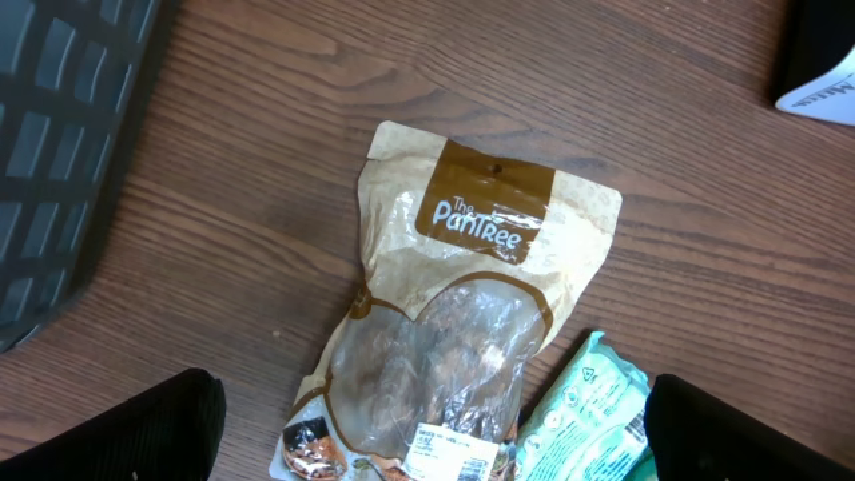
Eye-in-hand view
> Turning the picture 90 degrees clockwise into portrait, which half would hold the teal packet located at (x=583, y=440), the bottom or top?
Bottom
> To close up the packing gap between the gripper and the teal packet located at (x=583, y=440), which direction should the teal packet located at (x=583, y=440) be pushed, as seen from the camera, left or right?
Left
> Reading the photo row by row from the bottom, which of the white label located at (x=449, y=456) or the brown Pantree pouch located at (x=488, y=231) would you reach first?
The white label
